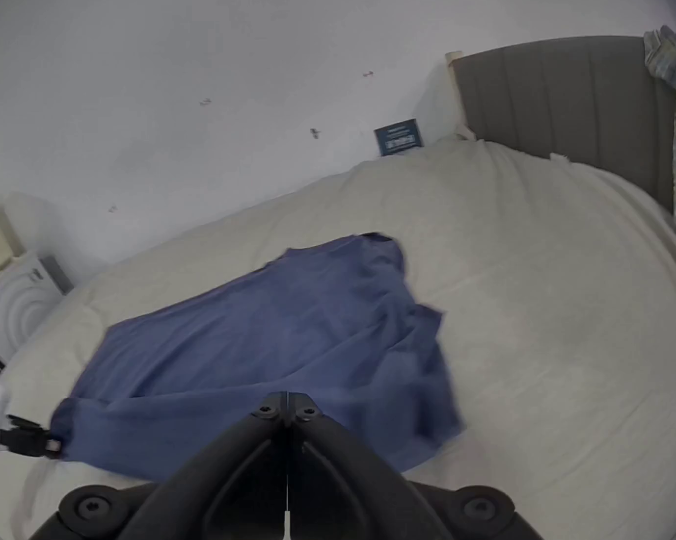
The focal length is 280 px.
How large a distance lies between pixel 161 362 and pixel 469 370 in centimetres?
42.9

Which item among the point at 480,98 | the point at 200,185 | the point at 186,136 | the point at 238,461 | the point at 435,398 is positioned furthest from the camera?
the point at 200,185

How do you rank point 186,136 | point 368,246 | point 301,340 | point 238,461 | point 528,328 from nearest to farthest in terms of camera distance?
point 238,461
point 528,328
point 301,340
point 368,246
point 186,136

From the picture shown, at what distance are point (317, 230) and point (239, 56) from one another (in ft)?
2.542

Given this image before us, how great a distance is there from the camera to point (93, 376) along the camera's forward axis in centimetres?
37.0

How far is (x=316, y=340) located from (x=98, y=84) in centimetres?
136.3

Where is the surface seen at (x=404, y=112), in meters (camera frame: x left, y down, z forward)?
(-0.279, -0.605, 0.966)

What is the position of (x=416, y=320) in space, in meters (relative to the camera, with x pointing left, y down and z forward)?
(-0.092, 0.057, 0.317)

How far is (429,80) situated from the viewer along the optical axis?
907 millimetres

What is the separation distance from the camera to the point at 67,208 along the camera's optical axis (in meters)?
0.940

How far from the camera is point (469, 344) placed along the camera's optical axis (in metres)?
0.279

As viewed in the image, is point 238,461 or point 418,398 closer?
point 238,461

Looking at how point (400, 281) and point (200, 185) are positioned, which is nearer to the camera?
point (400, 281)

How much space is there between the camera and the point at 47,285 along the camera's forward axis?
3.057 feet

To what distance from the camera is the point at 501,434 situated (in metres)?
0.192

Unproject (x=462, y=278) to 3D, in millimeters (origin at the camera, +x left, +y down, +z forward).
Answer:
(-171, 11, 362)

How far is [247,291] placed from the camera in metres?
0.474

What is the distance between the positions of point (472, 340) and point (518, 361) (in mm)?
57

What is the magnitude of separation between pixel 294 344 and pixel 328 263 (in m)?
0.164

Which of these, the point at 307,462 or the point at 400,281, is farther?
the point at 400,281

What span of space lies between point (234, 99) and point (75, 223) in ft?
3.480

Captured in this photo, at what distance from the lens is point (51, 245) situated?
1016mm

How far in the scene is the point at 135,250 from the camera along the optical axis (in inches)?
43.94
